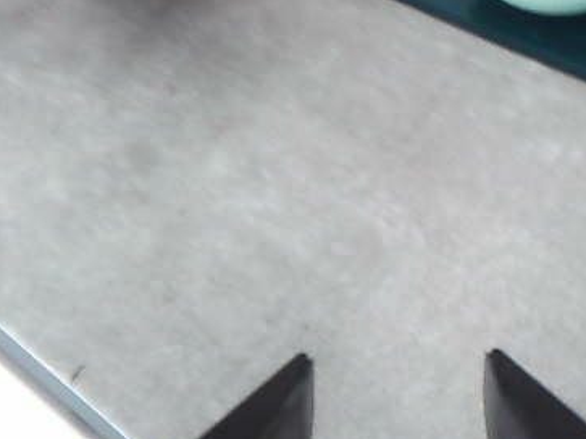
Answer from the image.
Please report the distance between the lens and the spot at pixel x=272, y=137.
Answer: Around 38.4 cm.
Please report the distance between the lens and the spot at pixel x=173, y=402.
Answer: Around 34.9 cm.
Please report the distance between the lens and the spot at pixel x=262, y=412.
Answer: Around 10.1 cm.
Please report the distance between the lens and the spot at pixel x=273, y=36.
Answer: Around 40.9 cm.
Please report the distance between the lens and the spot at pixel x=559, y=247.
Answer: Around 30.5 cm.
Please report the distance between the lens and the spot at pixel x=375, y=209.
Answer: Around 34.6 cm.
